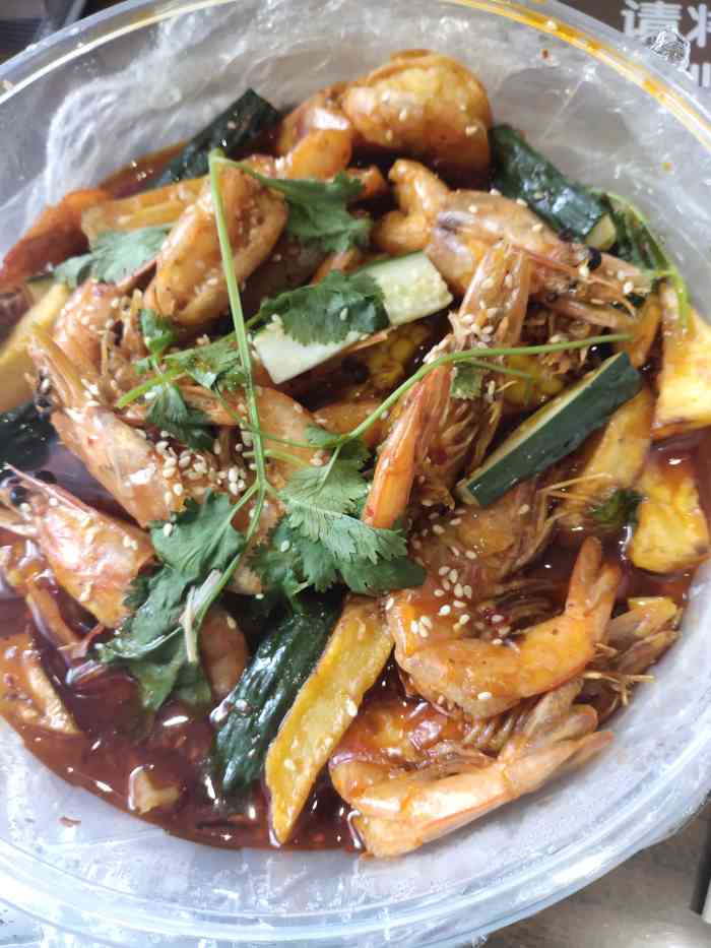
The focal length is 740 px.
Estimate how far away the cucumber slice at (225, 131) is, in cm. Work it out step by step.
Endpoints: (157, 186), (261, 96)
Actual size ≈ 4.9 cm
Size in the image = √((261 - 157)² + (186 - 96)²) = 138 px
Depth = focal length × actual size / size in the image = 740 × 4.9 / 138 = 26.3 cm
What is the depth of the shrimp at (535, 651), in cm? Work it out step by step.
Endpoints: (394, 655), (617, 592)
Actual size ≈ 6.1 cm
Size in the image = √((617 - 394)² + (655 - 592)²) = 232 px
Depth = focal length × actual size / size in the image = 740 × 6.1 / 232 = 19.5 cm
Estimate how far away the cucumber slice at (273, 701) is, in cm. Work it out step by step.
Endpoints: (329, 589), (226, 796)
Actual size ≈ 6.3 cm
Size in the image = √((329 - 226)² + (796 - 589)²) = 231 px
Depth = focal length × actual size / size in the image = 740 × 6.3 / 231 = 20.2 cm
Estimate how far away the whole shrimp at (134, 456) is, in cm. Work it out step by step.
Endpoints: (31, 346), (237, 494)
Actual size ≈ 7.1 cm
Size in the image = √((237 - 31)² + (494 - 346)²) = 254 px
Depth = focal length × actual size / size in the image = 740 × 7.1 / 254 = 20.7 cm
